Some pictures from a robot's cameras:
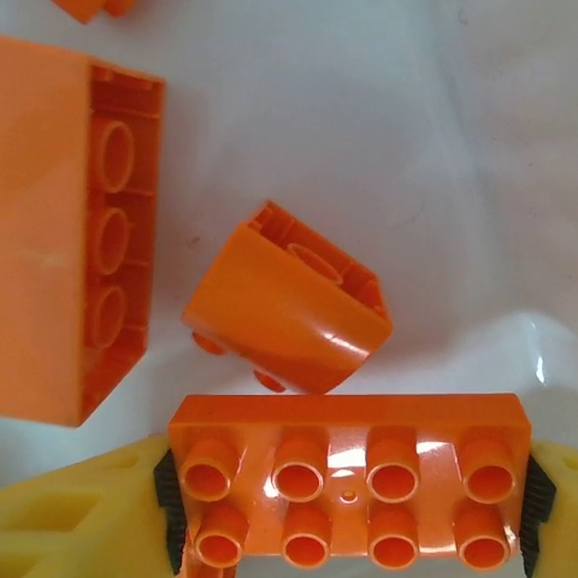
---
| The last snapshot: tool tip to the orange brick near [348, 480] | 1.1 centimeters |
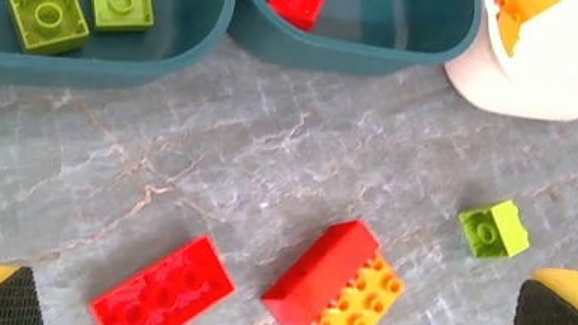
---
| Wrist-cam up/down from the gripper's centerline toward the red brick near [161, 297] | down |
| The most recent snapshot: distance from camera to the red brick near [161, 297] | 28.2 centimeters |
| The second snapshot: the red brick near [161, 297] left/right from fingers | 5.6 centimeters to the left |
